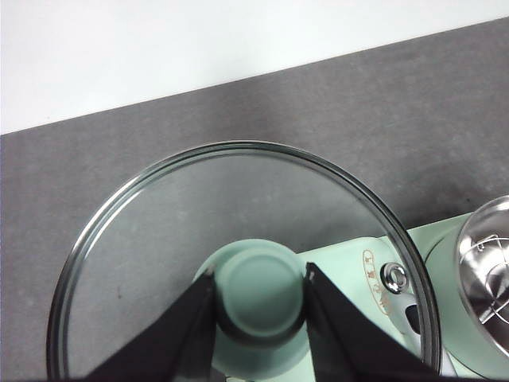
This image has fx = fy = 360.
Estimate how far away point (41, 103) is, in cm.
51.6
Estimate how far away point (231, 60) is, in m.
0.544
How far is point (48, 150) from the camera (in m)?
0.529
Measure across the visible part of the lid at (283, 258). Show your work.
Real size ≈ 14.9 cm
Edge pixels: (67, 260), (419, 258)
Size in the image = √((419 - 67)² + (260 - 258)²) = 352 px
